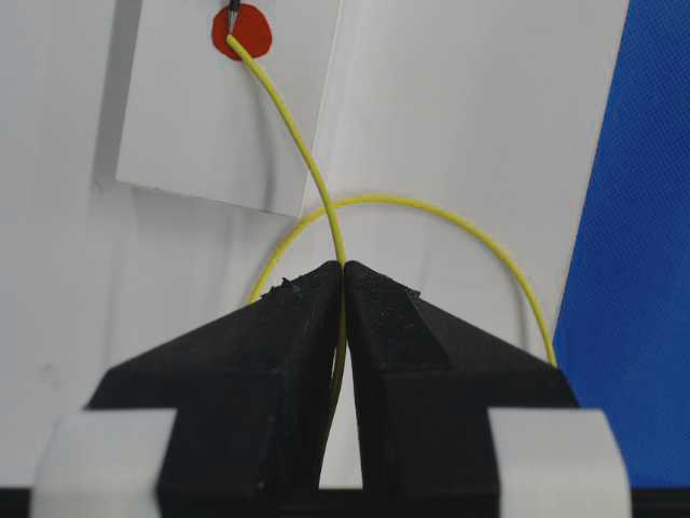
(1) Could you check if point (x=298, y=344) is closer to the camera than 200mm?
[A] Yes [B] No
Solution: [A] Yes
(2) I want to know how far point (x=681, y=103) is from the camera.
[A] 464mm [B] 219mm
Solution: [B] 219mm
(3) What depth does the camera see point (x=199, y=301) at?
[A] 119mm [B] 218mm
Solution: [B] 218mm
